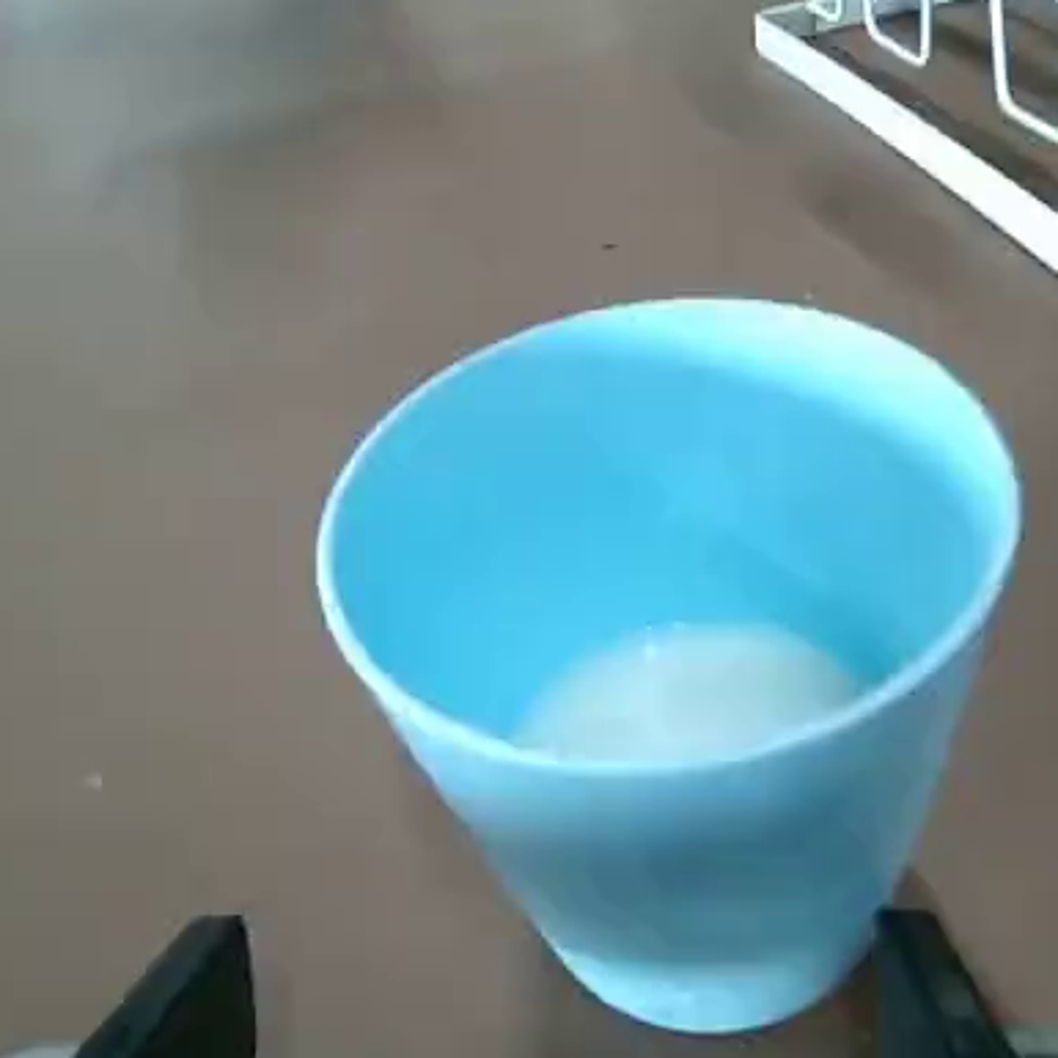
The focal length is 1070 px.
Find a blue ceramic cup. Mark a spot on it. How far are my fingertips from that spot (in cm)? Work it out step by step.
Where the fingertips would meet: pixel (574, 918), depth ≈ 15.6 cm
Blue ceramic cup: pixel (674, 666), depth ≈ 17.4 cm
Ahead = object depth - fingertip depth = 17.4 - 15.6 = 1.8 cm
Right of the fingertips ≈ 1.5 cm
Down from the fingertips ≈ -3.5 cm
Distance = √(ahead² + right² + down²) = √(1.8² + 1.5² + (-3.5)²) = 4.2 cm
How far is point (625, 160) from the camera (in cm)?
38.5
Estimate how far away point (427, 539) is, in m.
0.15
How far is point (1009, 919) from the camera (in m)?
0.16
